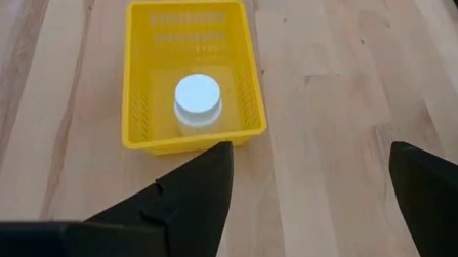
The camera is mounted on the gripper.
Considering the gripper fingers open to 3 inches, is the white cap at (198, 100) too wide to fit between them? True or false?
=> False.
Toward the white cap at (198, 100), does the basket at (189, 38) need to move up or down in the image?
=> Down.
